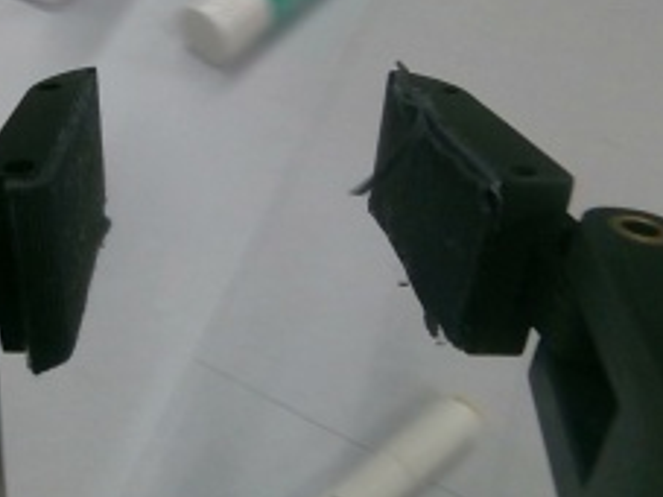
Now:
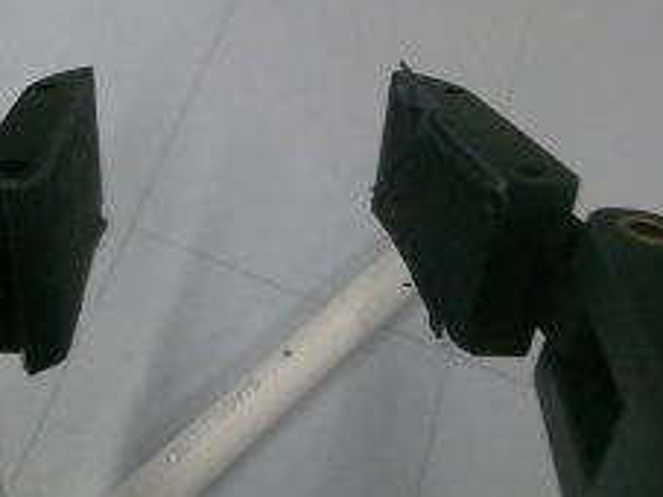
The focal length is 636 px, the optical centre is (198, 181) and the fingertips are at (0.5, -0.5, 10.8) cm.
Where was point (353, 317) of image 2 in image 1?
[400, 470]
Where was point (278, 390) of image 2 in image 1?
out of view
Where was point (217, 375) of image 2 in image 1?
out of view
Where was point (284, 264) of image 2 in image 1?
[337, 409]
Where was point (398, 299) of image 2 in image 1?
[444, 449]
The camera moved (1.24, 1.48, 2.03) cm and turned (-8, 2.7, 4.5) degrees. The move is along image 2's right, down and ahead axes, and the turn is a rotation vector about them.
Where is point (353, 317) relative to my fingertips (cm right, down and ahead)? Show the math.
In image 1: (400, 470)
Lens distortion: small
Without the rotation = (400, 470) rotated by (8, -2.7, -4.5) degrees = (376, 351)
Disparity in y = 351 - 317 = 34 px
Pixels from centre = 351 - 181 = 170 px
Depth = (focal length * move down - pixels from centre * move ahead) / disparity = (636 * 1.48 - 170 * 2.03) / 34 = (941.28 - 345.1) / 34 = 596.18 / 34 = 17.5 cm
Right of the camera = (x - centre x) * depth / focal length = (353 - 198) * 17.5 / 636 = 4.3 cm
Down from the camera = (y - centre y) * depth / focal length = (317 - 181) * 17.5 / 636 = 3.7 cm
Offset = (right, down, depth) - fingertips = (4.3, 3.7, 17.5) - (0.5, -0.5, 10.8) = (3.8, 4.2, 6.7) cm
Between the fingers? no
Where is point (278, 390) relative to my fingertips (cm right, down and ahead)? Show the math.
In image 1: out of view, so can't triangulate
Depth: about 16.4 cm
Right of the camera = (x - centre x) * depth / focal length = (278 - 198) * 16.4 / 636 = 2.1 cm
Down from the camera = (y - centre y) * depth / focal length = (390 - 181) * 16.4 / 636 = 5.4 cm
Offset = (right, down, depth) - fingertips = (2.1, 5.4, 16.4) - (0.5, -0.5, 10.8) = (1.6, 5.9, 5.6) cm
Between the fingers? no
